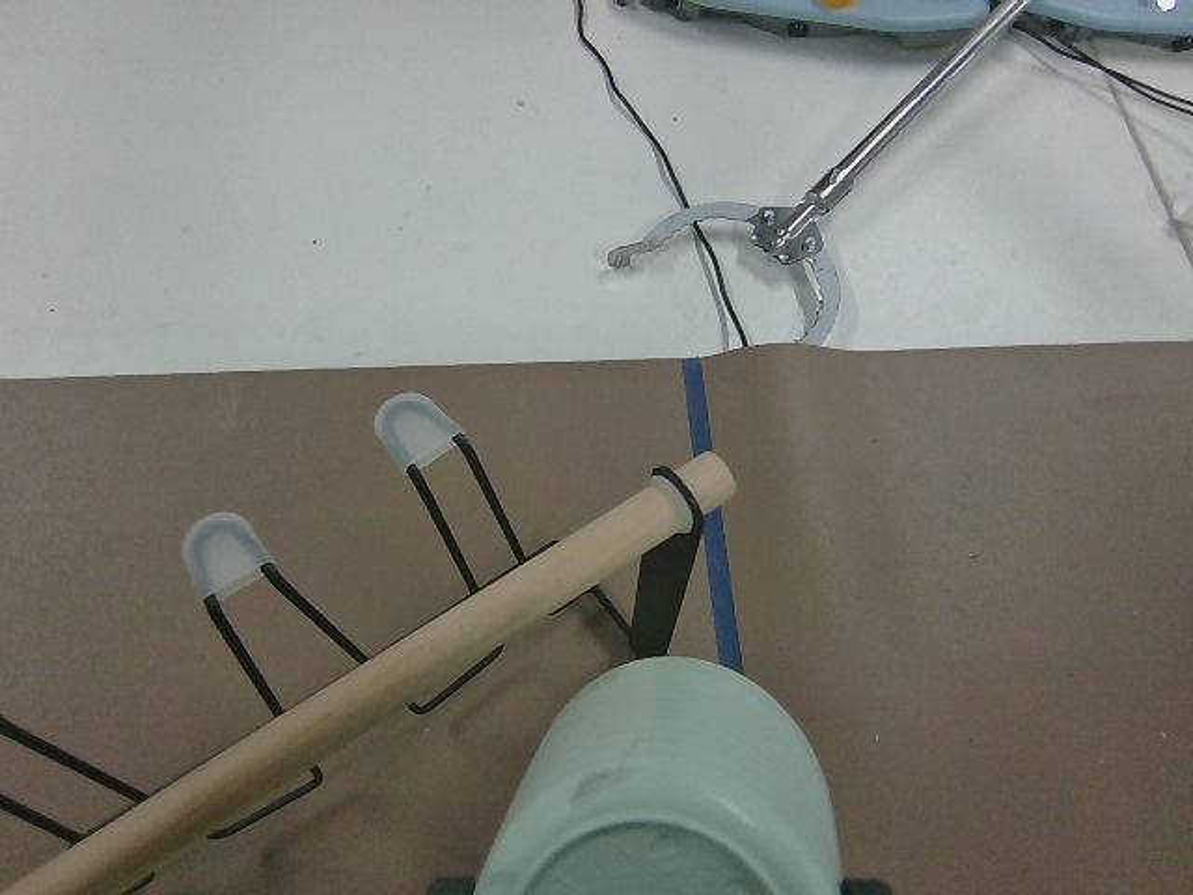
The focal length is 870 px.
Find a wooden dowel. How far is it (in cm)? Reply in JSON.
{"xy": [412, 674], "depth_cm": 20.0}
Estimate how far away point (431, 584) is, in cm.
39.5
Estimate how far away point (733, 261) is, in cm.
62.7
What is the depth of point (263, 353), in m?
0.581
